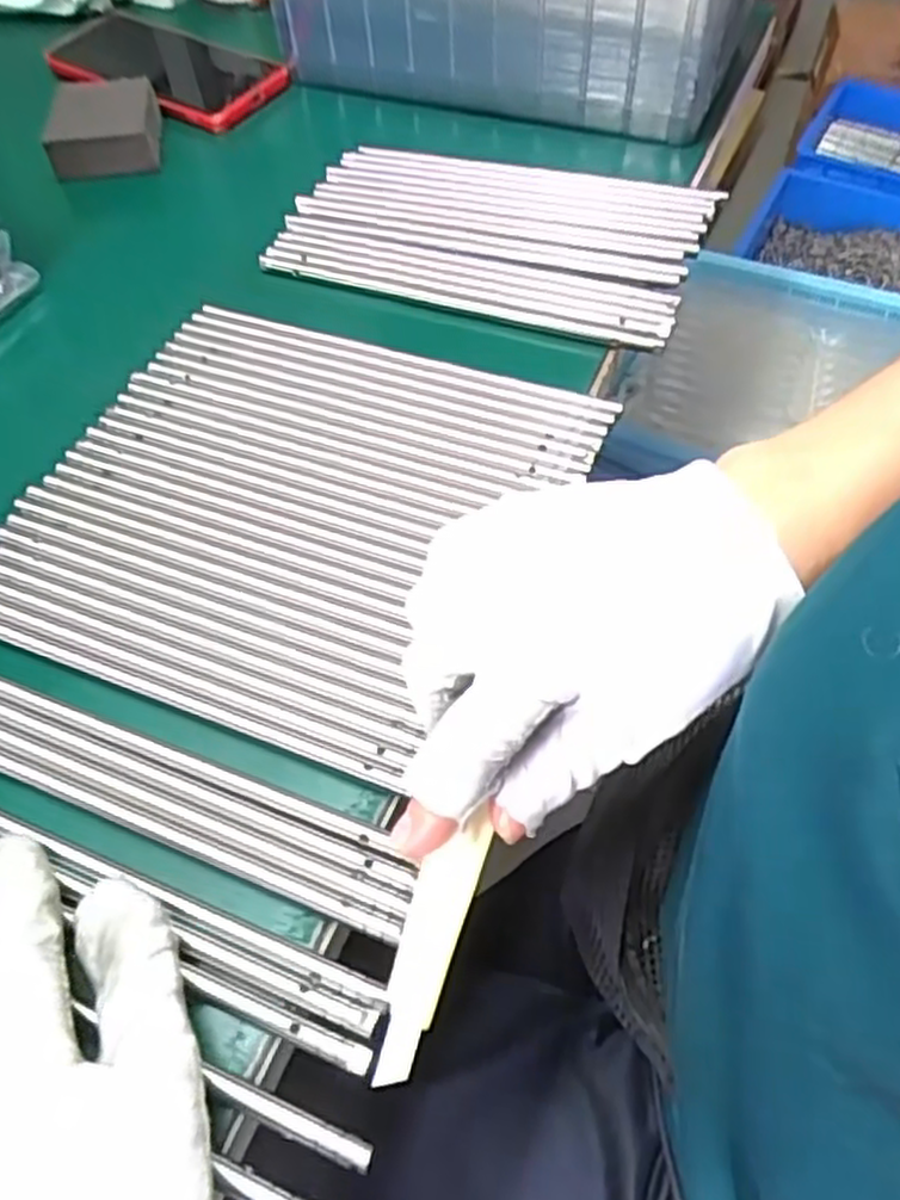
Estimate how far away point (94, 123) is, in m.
0.51
